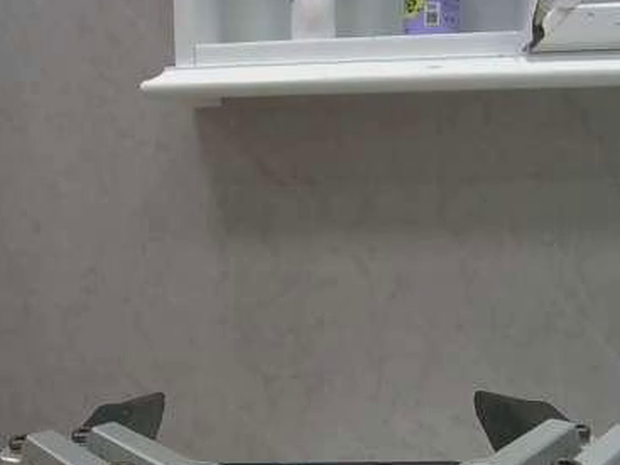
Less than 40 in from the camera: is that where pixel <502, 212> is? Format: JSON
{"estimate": true}
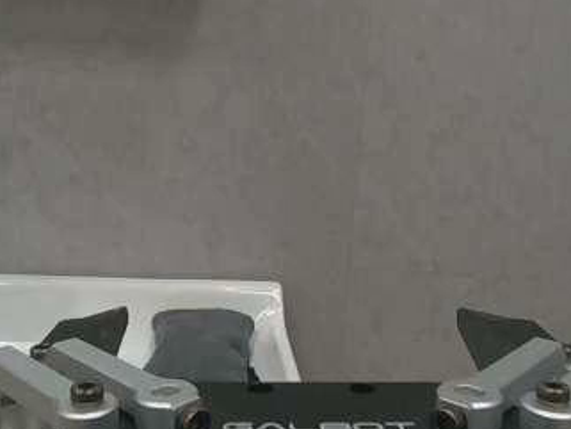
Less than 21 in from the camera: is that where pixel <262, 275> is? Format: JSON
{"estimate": false}
